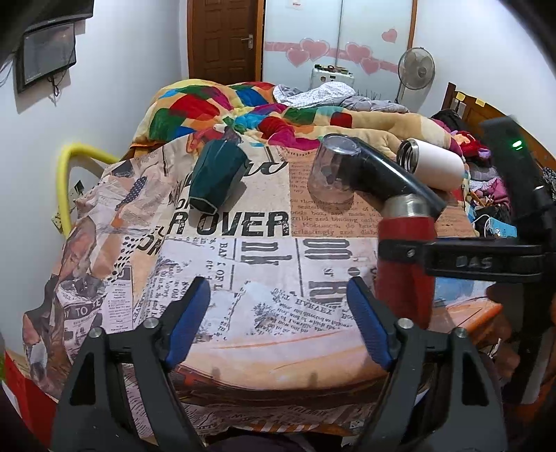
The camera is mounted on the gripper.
### Given the newspaper-print cloth @ x=243, y=250 and the colourful quilt @ x=222, y=111, return the one closer to the camera. Answer in JSON.
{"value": "newspaper-print cloth"}

### Tell me how far into the scene point x=267, y=368 sits, measured from the camera. Give it in cm. Answer in JSON.
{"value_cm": 16.4}

### Estimate depth: the red cup @ x=405, y=271. Give it in cm. Answer in JSON.
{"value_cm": 14.3}

### How far apart are point x=227, y=147 and the colourful quilt @ x=222, y=111 in real space, point to point? Give it in cm. Answer in JSON.
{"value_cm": 53.3}

### The dark green cup @ x=217, y=177 — depth? Give it in cm. Answer in JSON.
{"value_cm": 26.0}

### If you measured straight from the dark green cup @ x=217, y=177 to the newspaper-print cloth @ x=243, y=250 with a ruler, what would you get? Give it in cm. Answer in JSON.
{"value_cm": 9.8}

